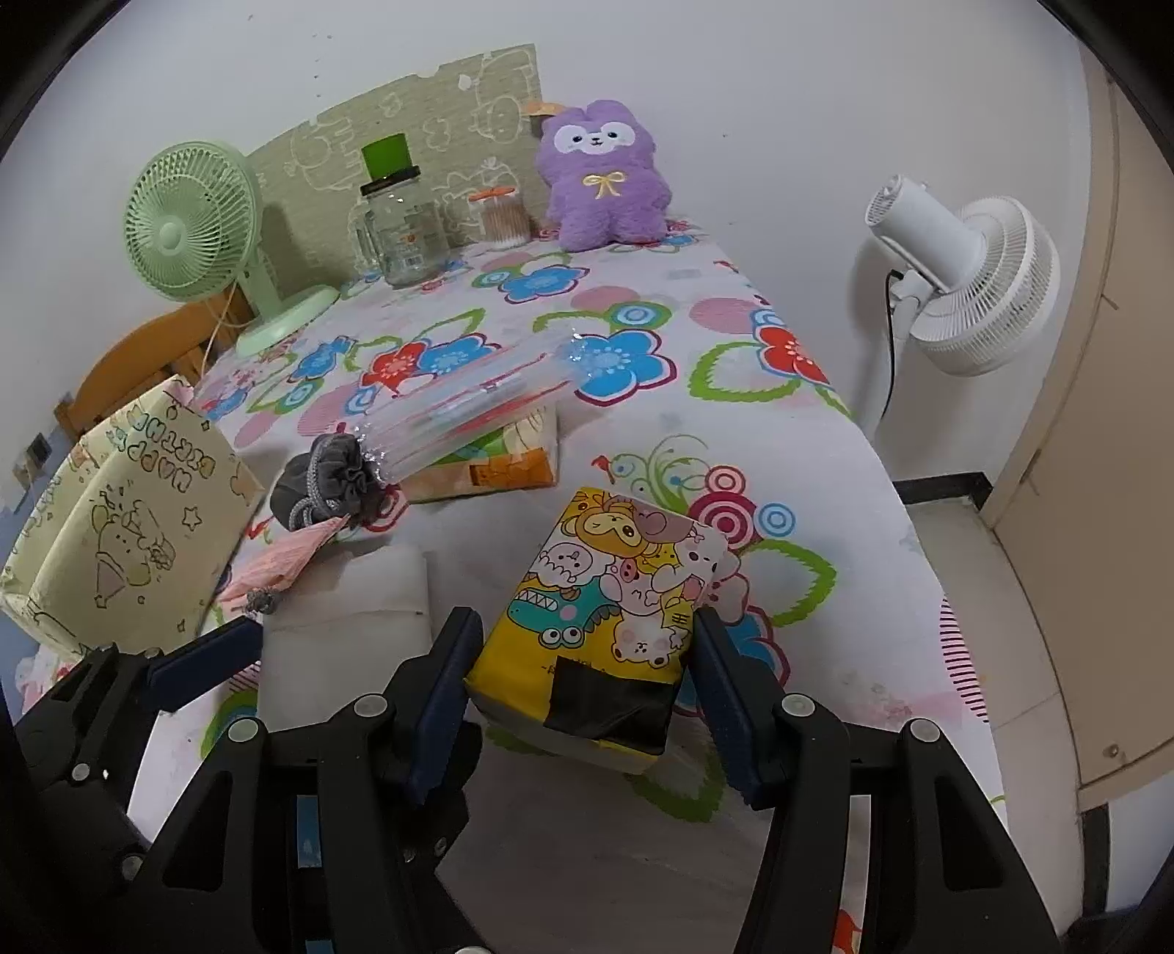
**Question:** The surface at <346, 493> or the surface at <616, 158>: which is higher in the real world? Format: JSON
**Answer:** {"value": "surface at <616, 158>"}

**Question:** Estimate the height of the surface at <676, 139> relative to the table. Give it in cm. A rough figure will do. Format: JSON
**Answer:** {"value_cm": 11}

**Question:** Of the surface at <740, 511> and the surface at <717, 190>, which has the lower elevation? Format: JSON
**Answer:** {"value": "surface at <740, 511>"}

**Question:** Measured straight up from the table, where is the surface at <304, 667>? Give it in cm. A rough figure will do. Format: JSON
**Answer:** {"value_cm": 2}

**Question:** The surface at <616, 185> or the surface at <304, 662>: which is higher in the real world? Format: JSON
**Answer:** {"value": "surface at <616, 185>"}

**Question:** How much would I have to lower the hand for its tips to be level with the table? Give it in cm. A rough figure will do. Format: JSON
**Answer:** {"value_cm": 2}

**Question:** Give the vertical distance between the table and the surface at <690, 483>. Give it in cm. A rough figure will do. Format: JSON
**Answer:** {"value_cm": 0}

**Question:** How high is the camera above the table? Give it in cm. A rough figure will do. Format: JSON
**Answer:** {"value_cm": 14}

